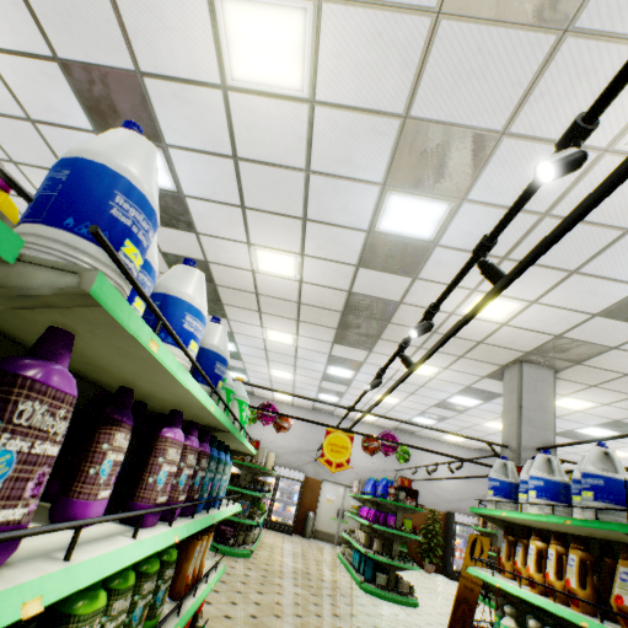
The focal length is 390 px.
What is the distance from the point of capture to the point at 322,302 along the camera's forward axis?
766 cm

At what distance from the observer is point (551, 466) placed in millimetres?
3692

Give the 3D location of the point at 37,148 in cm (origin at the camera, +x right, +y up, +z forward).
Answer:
(-381, 228, 519)

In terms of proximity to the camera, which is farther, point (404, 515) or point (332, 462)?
point (404, 515)

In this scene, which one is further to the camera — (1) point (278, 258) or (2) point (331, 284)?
(2) point (331, 284)

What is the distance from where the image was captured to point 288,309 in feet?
27.1

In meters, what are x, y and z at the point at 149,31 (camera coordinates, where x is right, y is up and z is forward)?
(-1.48, 2.52, 3.48)

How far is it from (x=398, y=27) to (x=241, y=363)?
11033mm

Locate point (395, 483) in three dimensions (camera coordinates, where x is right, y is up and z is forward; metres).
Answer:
(3.33, -7.11, 16.56)

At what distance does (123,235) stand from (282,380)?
1318 cm

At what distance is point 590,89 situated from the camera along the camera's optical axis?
10.9ft

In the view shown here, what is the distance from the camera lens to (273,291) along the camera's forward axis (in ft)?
25.2

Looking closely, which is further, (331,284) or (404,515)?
(404,515)

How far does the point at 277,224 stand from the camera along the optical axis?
5.68 metres

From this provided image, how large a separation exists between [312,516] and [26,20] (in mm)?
16229

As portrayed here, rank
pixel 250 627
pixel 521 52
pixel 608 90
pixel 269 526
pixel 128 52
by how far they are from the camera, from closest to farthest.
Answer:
pixel 608 90 → pixel 521 52 → pixel 128 52 → pixel 250 627 → pixel 269 526

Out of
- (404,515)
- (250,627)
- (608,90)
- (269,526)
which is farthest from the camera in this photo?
(404,515)

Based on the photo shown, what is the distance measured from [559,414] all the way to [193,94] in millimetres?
11185

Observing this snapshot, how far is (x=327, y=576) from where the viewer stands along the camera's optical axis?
889cm

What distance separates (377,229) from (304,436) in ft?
44.1

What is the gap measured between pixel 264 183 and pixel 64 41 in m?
2.41

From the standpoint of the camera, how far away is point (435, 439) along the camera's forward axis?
17.2m

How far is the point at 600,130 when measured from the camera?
3.60 meters
